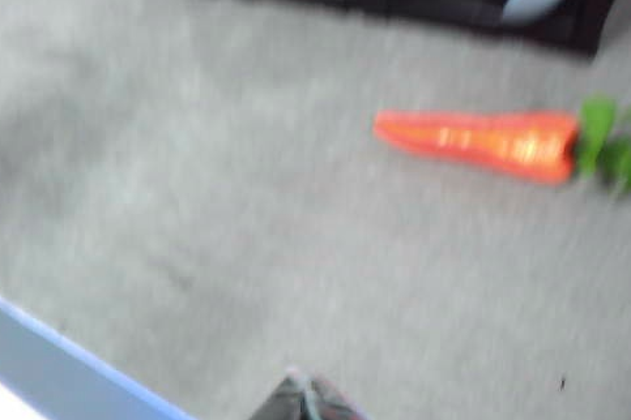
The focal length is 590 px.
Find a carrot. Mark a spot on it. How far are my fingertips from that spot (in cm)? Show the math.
Where the fingertips would meet: at (303, 388), depth ~ 13.4 cm
Carrot: at (527, 145), depth ~ 37.0 cm
Ahead = object depth - fingertip depth = 37.0 - 13.4 = 23.6 cm
Right of the fingertips ~ 13.9 cm
Down from the fingertips ~ -10.7 cm
Distance = sqrt(ahead**2 + right**2 + down**2) = sqrt(23.6**2 + 13.9**2 + (-10.7)**2) = 29.4 cm
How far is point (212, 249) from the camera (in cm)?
44.1
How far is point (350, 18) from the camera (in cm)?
50.5
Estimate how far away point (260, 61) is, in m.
0.511
